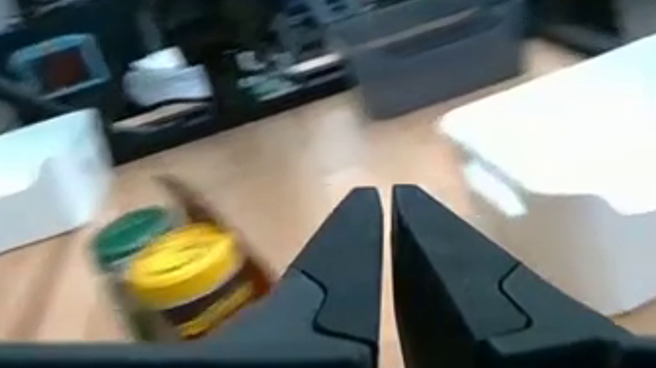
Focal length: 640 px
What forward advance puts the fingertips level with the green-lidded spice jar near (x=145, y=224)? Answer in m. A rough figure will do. 0.18
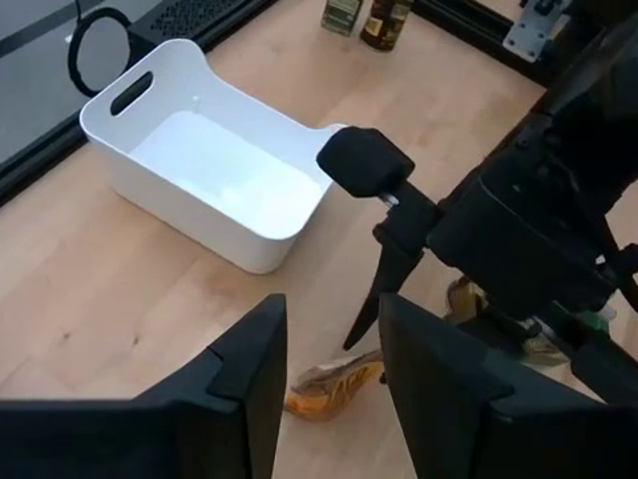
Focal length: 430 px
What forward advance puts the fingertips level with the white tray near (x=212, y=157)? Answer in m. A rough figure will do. 0.33
